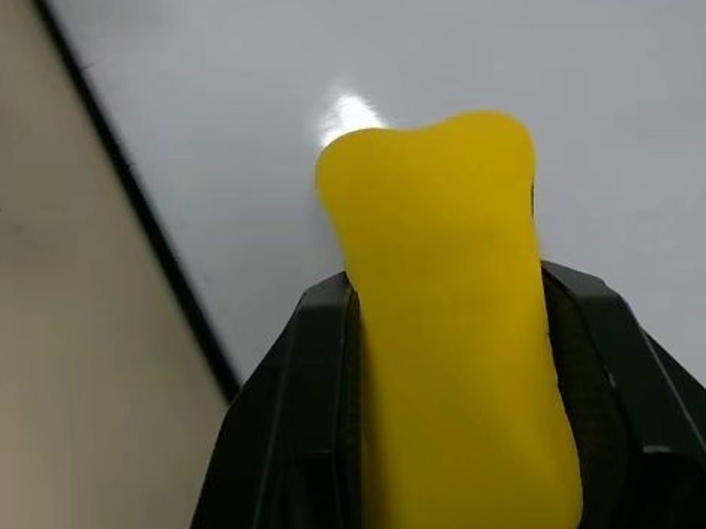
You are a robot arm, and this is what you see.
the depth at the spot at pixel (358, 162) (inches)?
3.8 in

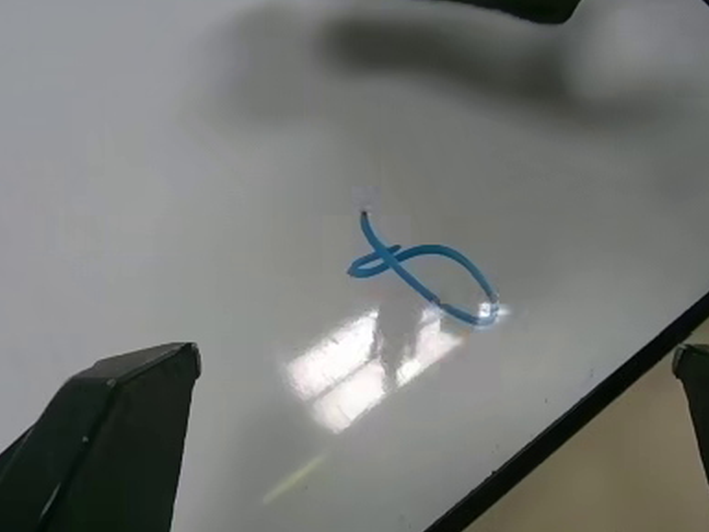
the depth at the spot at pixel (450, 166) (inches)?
7.1 in

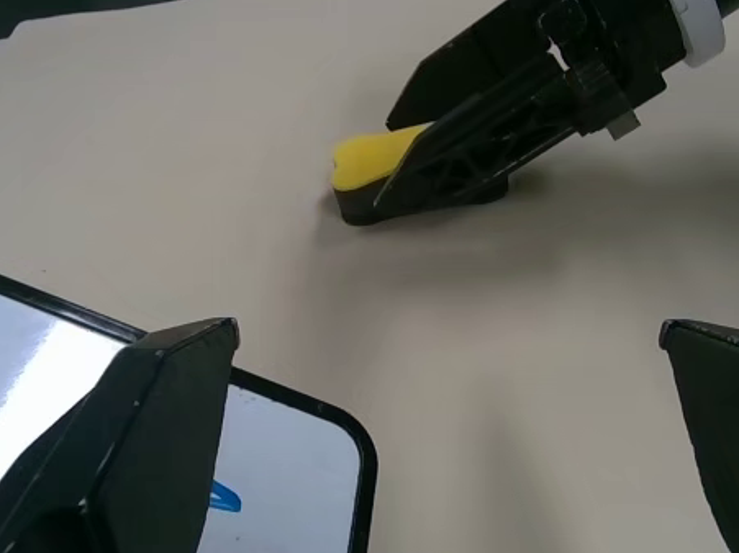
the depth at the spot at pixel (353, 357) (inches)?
8.2 in

